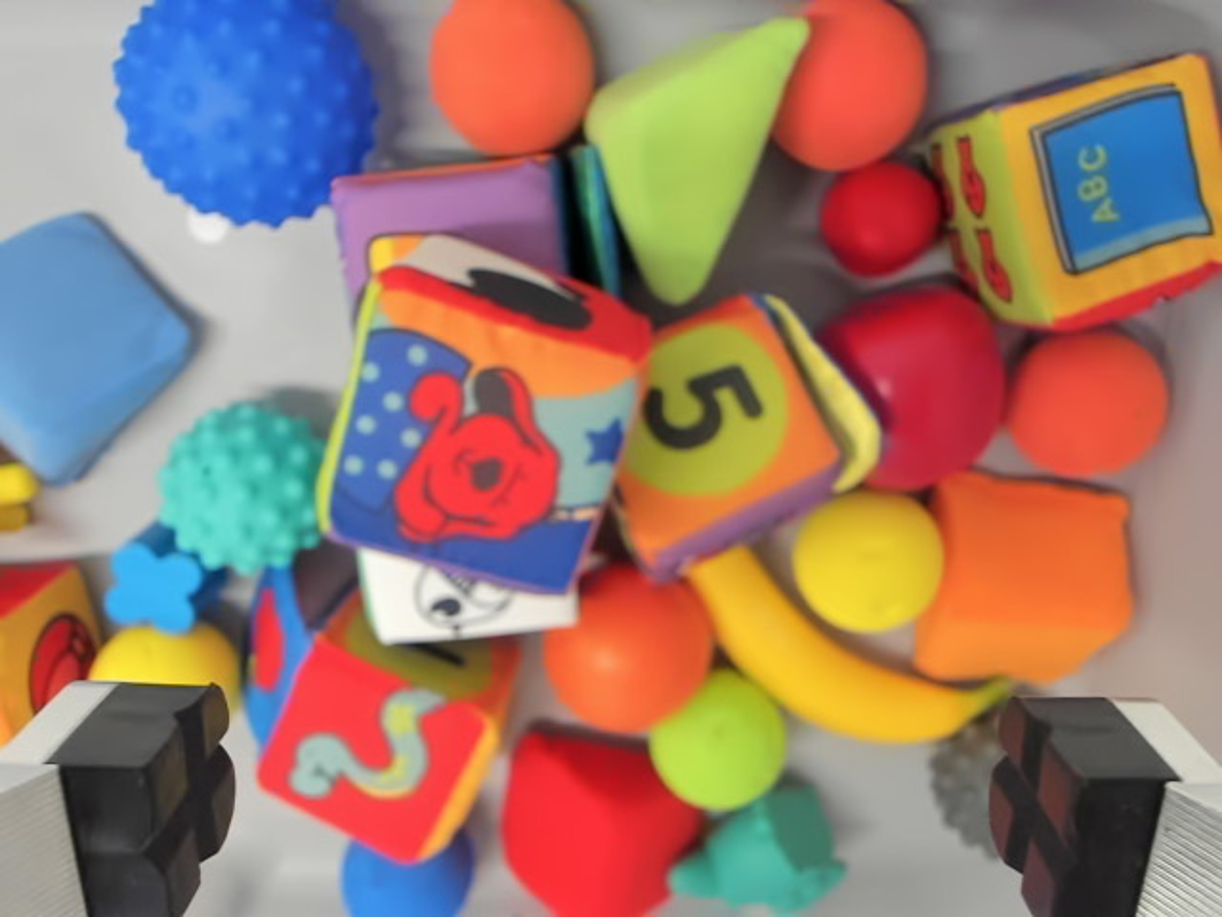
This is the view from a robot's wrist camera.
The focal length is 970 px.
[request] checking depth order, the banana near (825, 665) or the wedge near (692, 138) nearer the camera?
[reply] the wedge
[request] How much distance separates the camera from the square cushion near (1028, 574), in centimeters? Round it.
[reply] 42 cm
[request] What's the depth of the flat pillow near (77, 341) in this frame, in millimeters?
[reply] 383 mm
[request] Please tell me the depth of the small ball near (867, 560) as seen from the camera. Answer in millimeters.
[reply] 391 mm
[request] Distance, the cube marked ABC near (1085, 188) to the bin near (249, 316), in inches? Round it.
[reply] 13 in
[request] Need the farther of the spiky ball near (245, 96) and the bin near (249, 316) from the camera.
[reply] the bin
